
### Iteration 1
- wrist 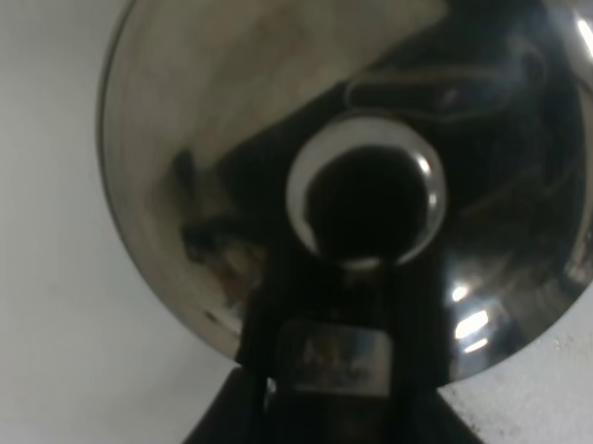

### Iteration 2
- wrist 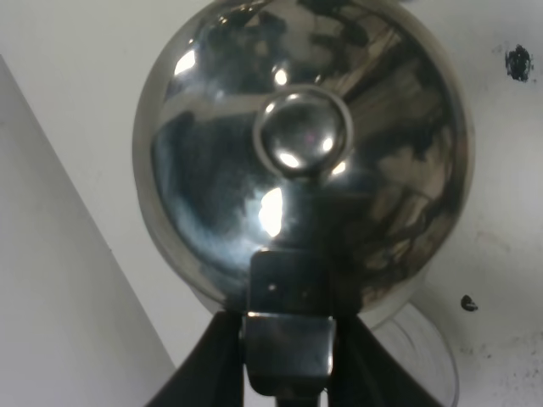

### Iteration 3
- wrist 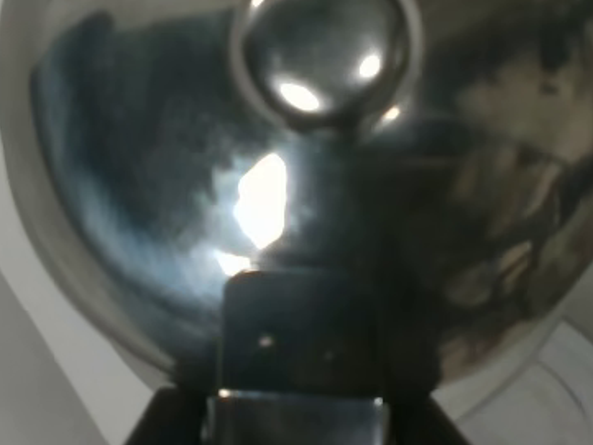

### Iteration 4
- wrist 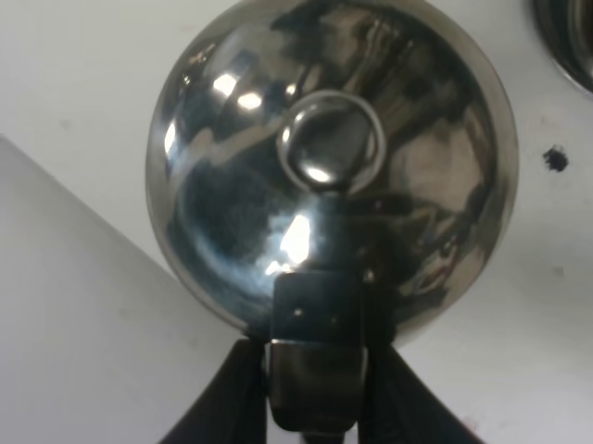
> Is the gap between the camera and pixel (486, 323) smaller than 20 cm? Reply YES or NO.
NO
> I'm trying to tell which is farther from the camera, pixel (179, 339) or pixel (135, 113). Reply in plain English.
Depth comparison of pixel (179, 339) and pixel (135, 113): the farther is pixel (179, 339).
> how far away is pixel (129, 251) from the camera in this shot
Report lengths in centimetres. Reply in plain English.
In this image, the depth of pixel (129, 251) is roughly 43.8 cm.
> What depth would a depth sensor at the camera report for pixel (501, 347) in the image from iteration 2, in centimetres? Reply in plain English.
The camera is separated from pixel (501, 347) in the image from iteration 2 by 24.0 cm.
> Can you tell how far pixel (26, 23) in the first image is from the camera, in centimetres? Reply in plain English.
The scene depth at pixel (26, 23) in the first image is 18.1 cm.
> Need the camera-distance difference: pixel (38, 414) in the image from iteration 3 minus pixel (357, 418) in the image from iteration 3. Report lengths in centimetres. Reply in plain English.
Along the depth axis, pixel (38, 414) in the image from iteration 3 lies beyond pixel (357, 418) in the image from iteration 3 by 39.5 cm.
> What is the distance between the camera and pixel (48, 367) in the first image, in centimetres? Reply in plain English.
From where the picture was taken, pixel (48, 367) in the first image is about 20.3 cm away.
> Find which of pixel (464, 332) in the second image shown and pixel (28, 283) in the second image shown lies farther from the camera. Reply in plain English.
Between pixel (464, 332) in the second image shown and pixel (28, 283) in the second image shown, the object deeper in the scene is pixel (28, 283) in the second image shown.
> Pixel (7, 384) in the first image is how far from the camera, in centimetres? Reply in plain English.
The distance between the lens and pixel (7, 384) in the first image is 20.5 cm.
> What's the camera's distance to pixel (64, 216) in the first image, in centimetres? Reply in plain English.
The distance between the camera and pixel (64, 216) in the first image comes out to 19.2 cm.
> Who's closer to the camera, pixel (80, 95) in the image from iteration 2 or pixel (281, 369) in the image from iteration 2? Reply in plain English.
Of pixel (80, 95) in the image from iteration 2 and pixel (281, 369) in the image from iteration 2, the shallower in depth is pixel (281, 369) in the image from iteration 2.
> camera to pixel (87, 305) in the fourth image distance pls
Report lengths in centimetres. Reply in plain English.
The distance between the camera and pixel (87, 305) in the fourth image comes out to 42.9 cm.
